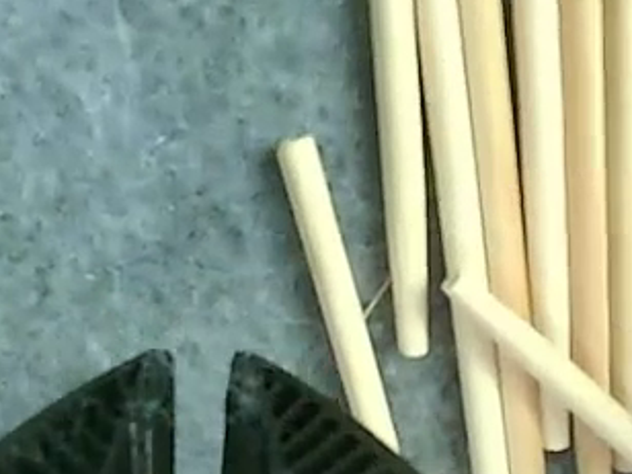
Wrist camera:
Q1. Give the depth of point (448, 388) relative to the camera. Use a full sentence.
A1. The photo places point (448, 388) at a depth of 14.5cm.

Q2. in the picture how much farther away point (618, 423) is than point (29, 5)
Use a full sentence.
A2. Measured from the camera, point (618, 423) sits behind point (29, 5) by 2.3cm.

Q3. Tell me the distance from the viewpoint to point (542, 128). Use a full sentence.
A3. The camera is separated from point (542, 128) by 12.9cm.

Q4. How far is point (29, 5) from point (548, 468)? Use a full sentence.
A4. A string stretched from point (29, 5) to point (548, 468) would measure 10.5cm.

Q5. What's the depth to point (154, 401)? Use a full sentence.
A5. Along the camera's viewing axis, point (154, 401) is 11.6cm out.

